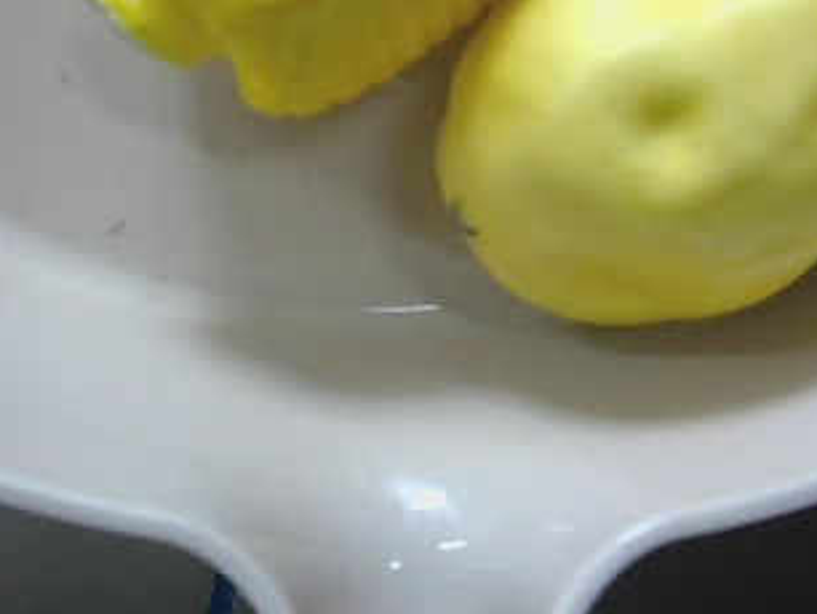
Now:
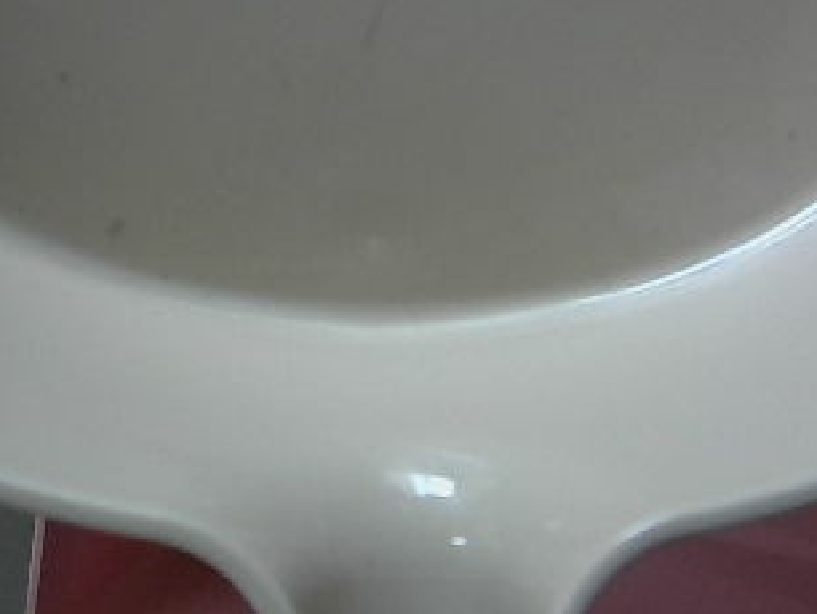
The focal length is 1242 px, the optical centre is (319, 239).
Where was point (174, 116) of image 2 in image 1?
out of view
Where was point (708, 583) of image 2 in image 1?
out of view
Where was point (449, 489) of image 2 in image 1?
moved
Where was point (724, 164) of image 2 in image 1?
out of view
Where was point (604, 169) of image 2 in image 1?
out of view
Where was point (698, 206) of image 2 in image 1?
out of view
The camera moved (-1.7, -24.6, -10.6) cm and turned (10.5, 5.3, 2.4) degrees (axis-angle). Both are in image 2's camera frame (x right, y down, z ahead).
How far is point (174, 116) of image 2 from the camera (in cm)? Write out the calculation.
In image 1: out of view, so can't triangulate
Depth ≈ 17.8 cm
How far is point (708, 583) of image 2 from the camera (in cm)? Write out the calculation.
In image 1: out of view, so can't triangulate
Depth ≈ 44.8 cm
